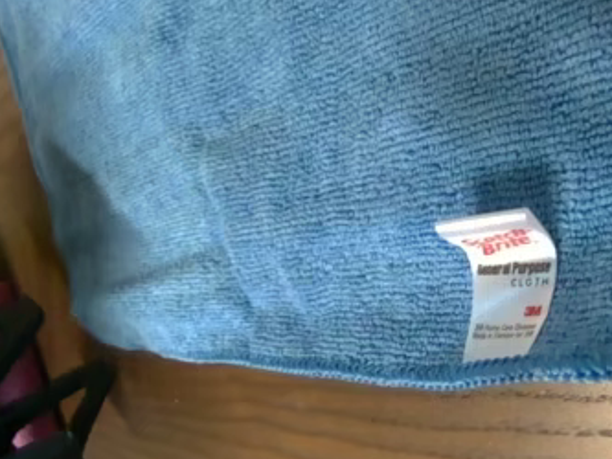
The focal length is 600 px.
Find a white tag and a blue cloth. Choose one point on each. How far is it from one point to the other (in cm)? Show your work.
White tag: at (504, 241), depth ≈ 12.0 cm
Blue cloth: at (304, 90), depth ≈ 15.9 cm
Difference across the image ≈ 6.1 cm
Depth difference = 15.9 − 12.0 = 3.9 cm
Straight-line distance = √(difference across the image² + depth difference²) = √(6.1² + 3.9²) = 7.2 cm
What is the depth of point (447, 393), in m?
0.153
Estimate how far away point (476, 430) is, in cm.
14.9
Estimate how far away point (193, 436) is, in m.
0.264
